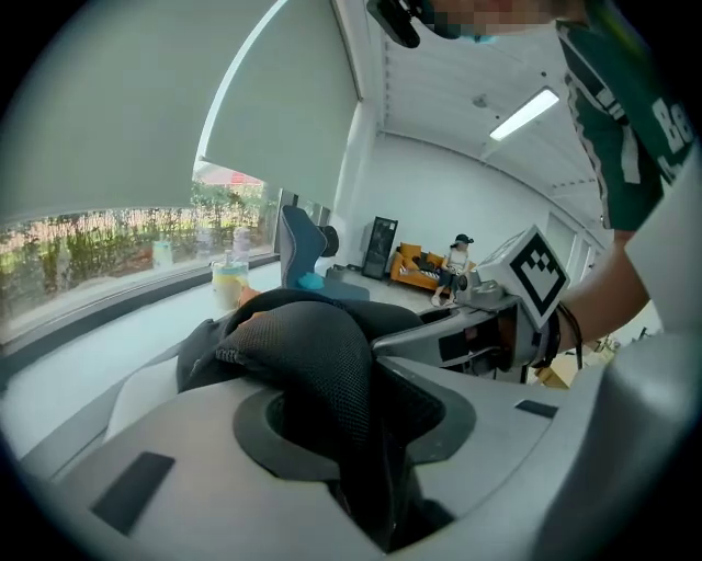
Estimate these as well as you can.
(1) What is the depth value of the spot at pixel column 340, row 187?
Solution: about 2.10 m
(2) The spot at pixel column 340, row 187 and the spot at pixel column 491, row 224: distance?
Solution: about 3.25 m
(3) Along the viewing direction, how far away is the spot at pixel column 387, row 232?
Solution: about 2.81 m
(4) how much further is the spot at pixel column 426, row 253 than the spot at pixel column 204, row 277 from the cam
Solution: about 2.46 m
(5) Now find how far the spot at pixel column 426, row 271 is from the spot at pixel column 426, row 253.
Solution: about 0.60 m
(6) Figure out the depth difference between the spot at pixel column 491, row 224 and the closer spot at pixel column 307, row 271
Solution: about 1.88 m
(7) What's the camera depth reading for the spot at pixel column 426, row 271?
Solution: about 2.72 m
